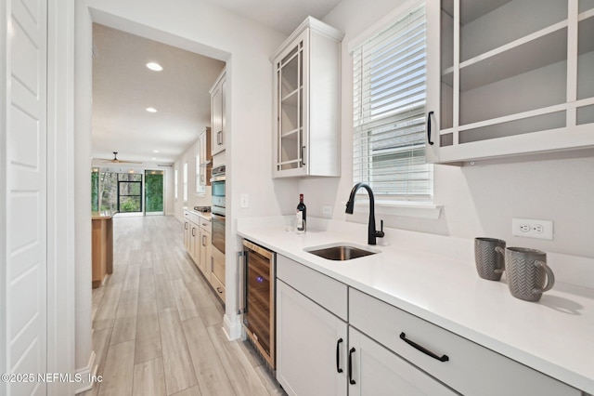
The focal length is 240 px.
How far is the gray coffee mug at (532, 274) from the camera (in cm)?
75.4
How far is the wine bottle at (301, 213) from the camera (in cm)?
196.3
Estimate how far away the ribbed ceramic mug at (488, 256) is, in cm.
93.6
